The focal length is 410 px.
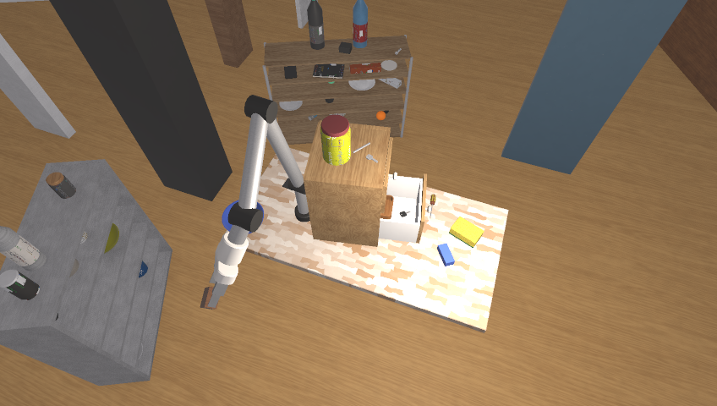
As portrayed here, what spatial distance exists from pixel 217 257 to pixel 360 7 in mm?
1858

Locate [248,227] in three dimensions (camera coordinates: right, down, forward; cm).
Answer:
(-26.2, 5.9, 98.4)

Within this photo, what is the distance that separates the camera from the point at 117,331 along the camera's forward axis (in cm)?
188.3

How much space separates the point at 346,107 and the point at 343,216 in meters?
1.608

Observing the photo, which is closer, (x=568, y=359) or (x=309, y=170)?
(x=309, y=170)

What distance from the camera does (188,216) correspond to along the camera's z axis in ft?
8.705

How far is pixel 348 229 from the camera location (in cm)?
145.4

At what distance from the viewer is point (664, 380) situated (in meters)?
2.101

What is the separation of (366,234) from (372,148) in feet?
1.047

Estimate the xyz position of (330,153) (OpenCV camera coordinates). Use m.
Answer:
(-0.085, -0.148, 1.238)

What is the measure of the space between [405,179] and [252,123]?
691 mm

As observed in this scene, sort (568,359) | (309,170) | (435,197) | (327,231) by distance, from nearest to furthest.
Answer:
(309,170) → (327,231) → (435,197) → (568,359)

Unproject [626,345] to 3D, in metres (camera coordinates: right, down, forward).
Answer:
(1.428, 0.758, 2.200)

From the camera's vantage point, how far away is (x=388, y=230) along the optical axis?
1.474 metres

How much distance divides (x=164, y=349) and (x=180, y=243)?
64.4 centimetres

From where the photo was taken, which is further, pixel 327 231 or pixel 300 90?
pixel 300 90

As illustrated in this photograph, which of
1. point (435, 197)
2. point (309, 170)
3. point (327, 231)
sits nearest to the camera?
point (309, 170)

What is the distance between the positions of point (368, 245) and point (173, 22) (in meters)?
1.413

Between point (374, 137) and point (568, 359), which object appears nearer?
point (374, 137)

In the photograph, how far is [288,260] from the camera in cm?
149.2

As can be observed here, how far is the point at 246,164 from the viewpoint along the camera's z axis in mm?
1005

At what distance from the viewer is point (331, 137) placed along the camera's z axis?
1.185 metres

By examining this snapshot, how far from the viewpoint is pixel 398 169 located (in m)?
2.887
